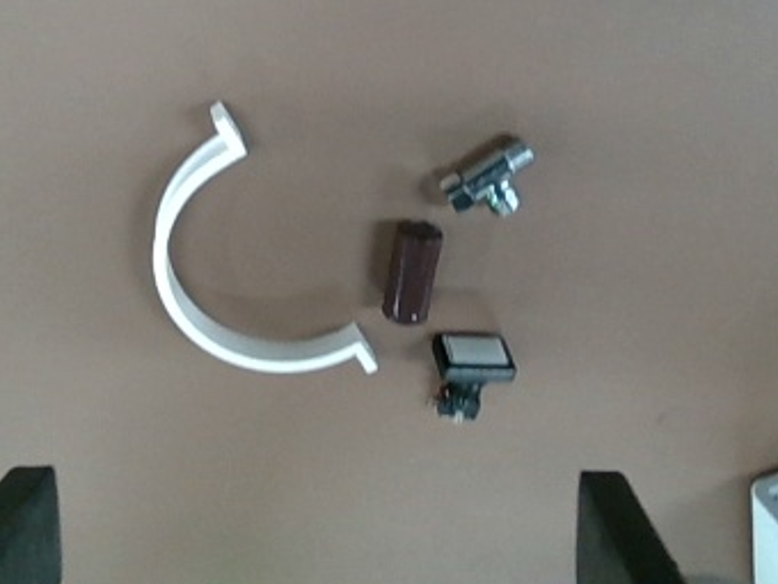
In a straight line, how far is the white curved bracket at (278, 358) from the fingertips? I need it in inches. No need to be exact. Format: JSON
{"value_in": 16}
